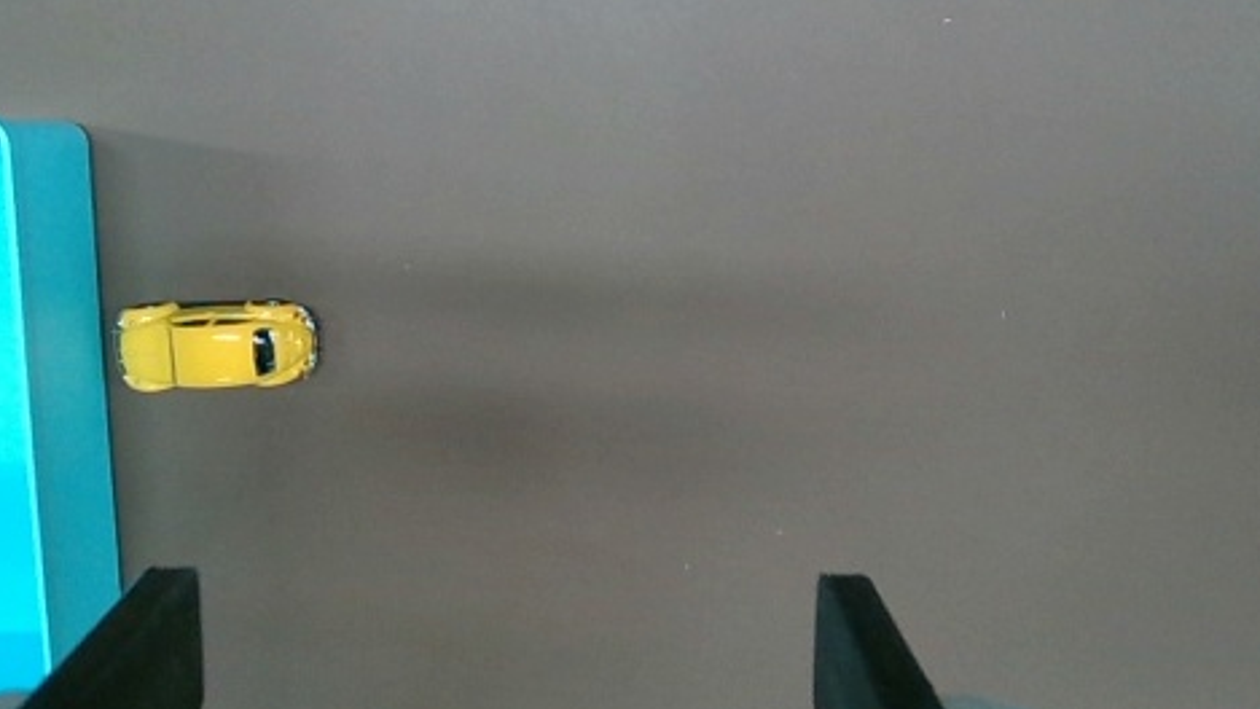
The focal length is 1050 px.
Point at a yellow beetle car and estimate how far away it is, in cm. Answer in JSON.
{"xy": [178, 345], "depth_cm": 55.7}
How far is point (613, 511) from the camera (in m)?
0.611
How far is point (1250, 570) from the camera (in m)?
0.622
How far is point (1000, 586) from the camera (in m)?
0.620
